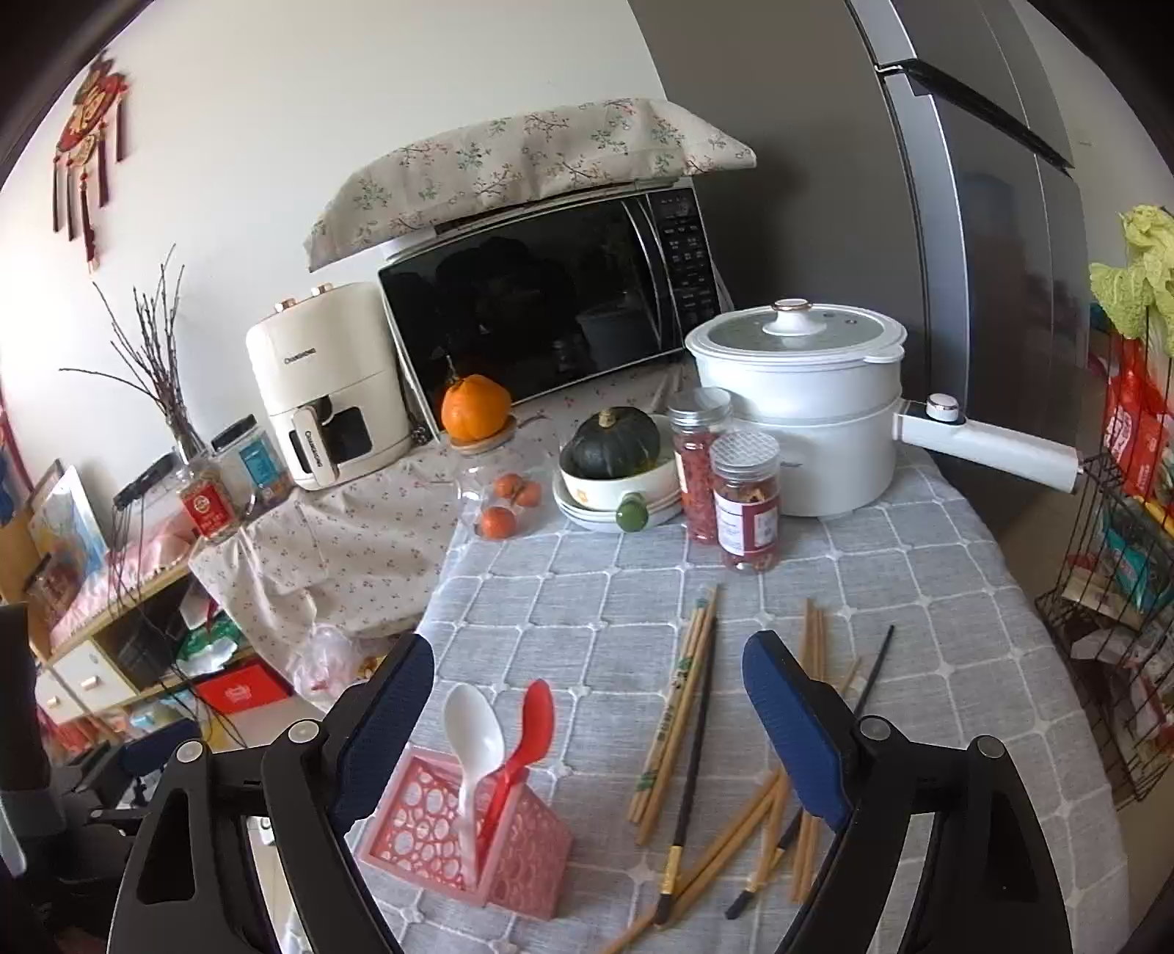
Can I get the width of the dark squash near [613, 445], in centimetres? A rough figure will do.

10 cm.

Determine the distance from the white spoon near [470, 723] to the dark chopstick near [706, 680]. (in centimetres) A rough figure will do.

19 cm.

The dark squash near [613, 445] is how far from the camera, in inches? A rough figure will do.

18 in.

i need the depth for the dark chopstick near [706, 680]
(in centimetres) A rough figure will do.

31 cm.

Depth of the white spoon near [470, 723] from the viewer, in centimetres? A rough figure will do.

18 cm.

